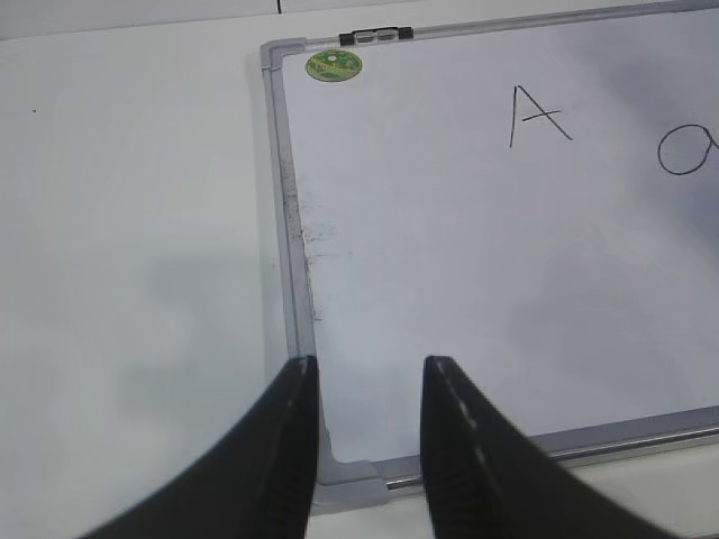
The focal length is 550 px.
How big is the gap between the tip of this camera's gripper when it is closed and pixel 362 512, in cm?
20.9

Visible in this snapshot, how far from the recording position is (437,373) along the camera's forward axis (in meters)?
0.106

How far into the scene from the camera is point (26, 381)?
1.164 feet

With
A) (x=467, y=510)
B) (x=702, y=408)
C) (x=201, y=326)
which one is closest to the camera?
(x=467, y=510)

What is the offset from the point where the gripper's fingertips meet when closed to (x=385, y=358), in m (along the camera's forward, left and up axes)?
(0.229, -0.014, -0.033)

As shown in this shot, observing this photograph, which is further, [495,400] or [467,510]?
[495,400]

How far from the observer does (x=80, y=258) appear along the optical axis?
0.416 metres

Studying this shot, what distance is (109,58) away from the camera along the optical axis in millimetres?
584

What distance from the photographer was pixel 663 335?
0.355 meters

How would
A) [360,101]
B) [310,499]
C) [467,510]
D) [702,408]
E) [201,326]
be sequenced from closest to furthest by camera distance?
1. [467,510]
2. [310,499]
3. [702,408]
4. [201,326]
5. [360,101]

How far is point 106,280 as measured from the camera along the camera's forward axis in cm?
40.3

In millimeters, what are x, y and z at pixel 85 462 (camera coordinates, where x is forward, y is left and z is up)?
(322, 158, -122)

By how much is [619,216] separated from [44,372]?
1.365 feet

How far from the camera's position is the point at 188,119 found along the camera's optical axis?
0.518m

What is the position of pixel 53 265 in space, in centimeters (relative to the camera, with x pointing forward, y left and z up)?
(41.3, 22.7, -1.1)

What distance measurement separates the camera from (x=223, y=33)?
0.610m

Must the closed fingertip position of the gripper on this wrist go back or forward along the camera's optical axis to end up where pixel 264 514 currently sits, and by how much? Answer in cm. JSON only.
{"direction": "back", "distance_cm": 5.4}

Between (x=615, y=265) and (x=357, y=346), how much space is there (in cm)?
19.1

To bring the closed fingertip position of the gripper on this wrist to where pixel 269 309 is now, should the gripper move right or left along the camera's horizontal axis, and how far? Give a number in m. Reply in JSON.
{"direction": "left", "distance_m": 0.066}

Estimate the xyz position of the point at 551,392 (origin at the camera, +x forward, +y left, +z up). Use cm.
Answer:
(33.2, -11.4, -8.5)

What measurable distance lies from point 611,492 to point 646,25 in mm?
485

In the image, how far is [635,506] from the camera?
11.78 inches

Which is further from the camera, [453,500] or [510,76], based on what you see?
[510,76]

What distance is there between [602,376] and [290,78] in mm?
384

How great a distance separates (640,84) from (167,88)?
451 millimetres

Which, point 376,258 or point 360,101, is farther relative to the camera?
point 360,101

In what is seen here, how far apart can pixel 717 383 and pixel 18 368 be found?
1.429 ft
